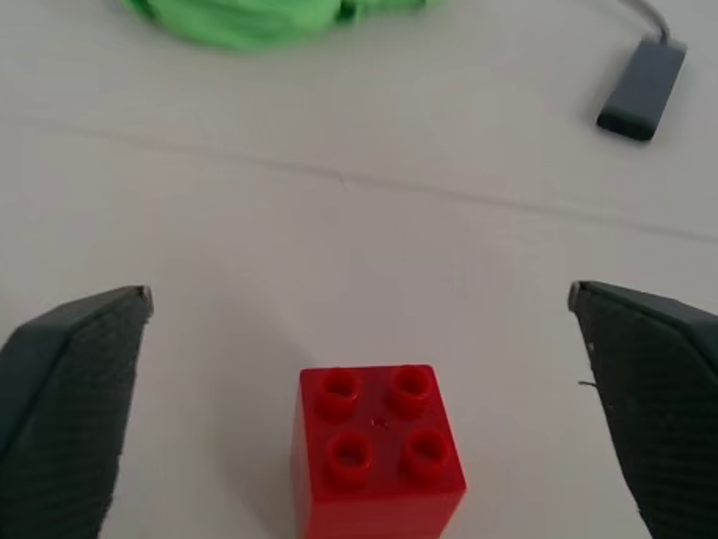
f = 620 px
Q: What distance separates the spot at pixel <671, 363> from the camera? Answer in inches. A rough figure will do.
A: 3 in.
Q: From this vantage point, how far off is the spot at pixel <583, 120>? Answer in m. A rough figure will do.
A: 0.35 m.
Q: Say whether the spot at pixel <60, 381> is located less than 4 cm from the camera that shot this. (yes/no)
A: No.
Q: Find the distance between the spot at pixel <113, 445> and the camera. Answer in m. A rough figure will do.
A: 0.08 m.
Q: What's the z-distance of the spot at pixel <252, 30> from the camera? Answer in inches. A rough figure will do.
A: 14 in.
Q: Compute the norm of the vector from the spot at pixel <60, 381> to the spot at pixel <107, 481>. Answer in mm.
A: 20 mm.
